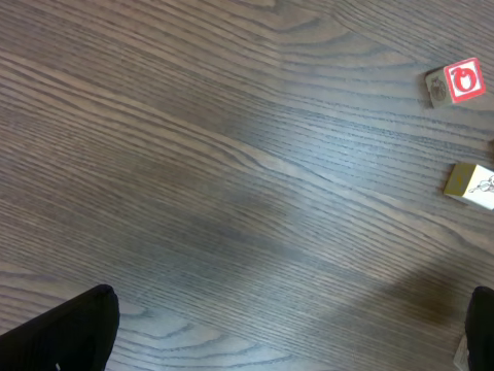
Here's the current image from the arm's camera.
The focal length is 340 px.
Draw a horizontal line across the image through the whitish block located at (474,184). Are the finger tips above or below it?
below
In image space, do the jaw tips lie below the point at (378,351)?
no
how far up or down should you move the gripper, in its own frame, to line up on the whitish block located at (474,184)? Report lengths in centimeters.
down 5 centimeters
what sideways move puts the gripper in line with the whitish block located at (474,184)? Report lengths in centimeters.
right 15 centimeters
